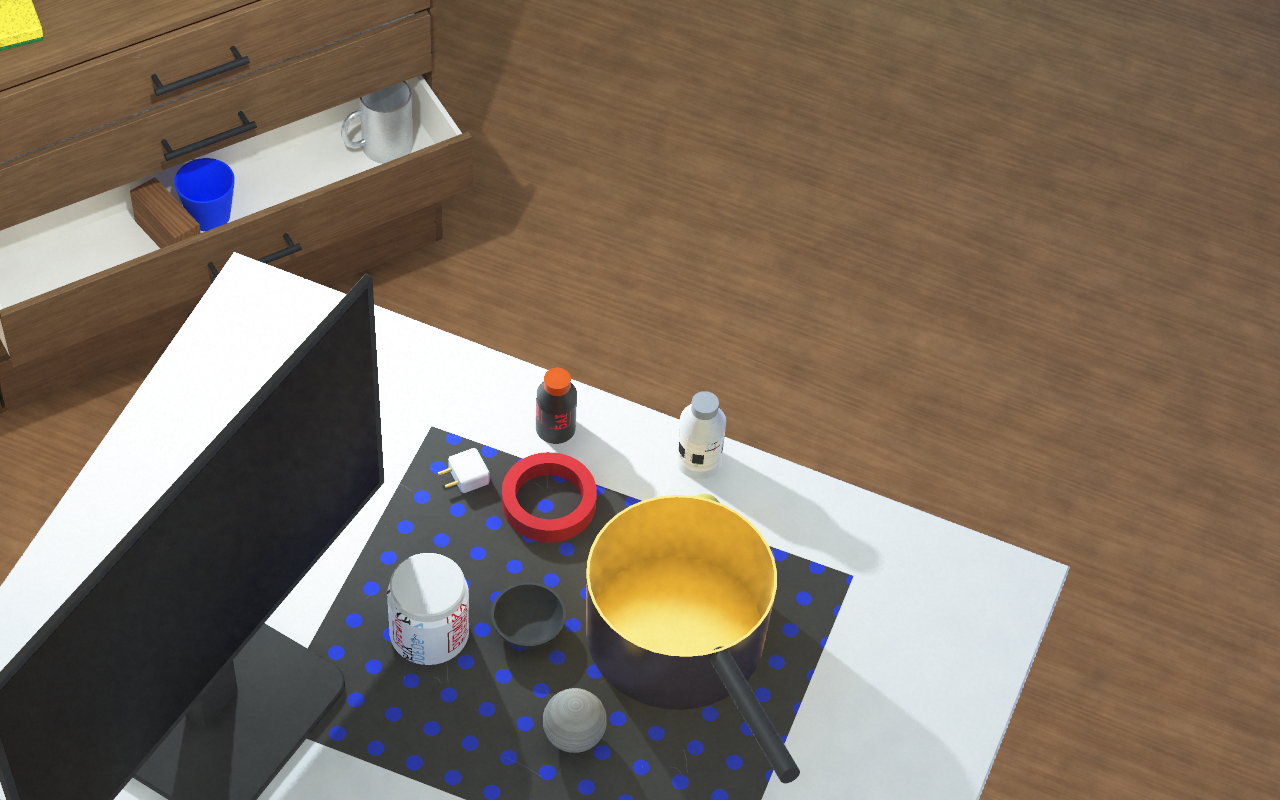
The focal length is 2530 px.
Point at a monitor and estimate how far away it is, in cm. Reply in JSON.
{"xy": [203, 597], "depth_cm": 244.5}
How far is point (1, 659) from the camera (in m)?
2.681
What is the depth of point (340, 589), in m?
2.752
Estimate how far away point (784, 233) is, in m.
4.195
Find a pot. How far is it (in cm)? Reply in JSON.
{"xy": [684, 606], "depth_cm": 275.5}
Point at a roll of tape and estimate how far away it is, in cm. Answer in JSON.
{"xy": [541, 525], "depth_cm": 278.5}
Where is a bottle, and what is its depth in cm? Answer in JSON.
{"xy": [701, 437], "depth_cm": 279.8}
